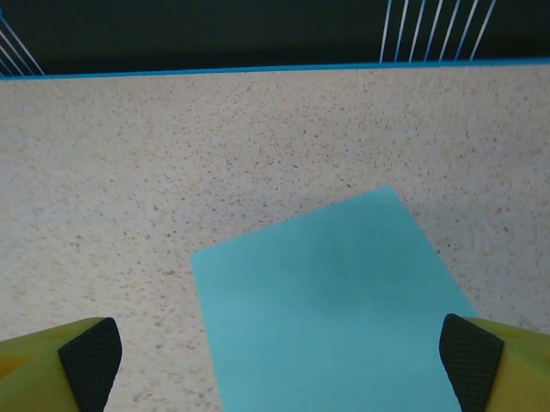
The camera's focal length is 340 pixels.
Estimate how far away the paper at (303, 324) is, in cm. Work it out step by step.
Real size ~ 19.7 cm
Opposite edges: (209, 344), (460, 291)
Size in pixels = sqrt((460 - 209)**2 + (344 - 291)**2) = 257 px
Distance from the camera = focal length * real size / size in pixels = 340 * 19.7 / 257 = 26.1 cm
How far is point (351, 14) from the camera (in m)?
0.395
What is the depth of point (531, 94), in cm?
36.2
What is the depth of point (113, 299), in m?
0.286
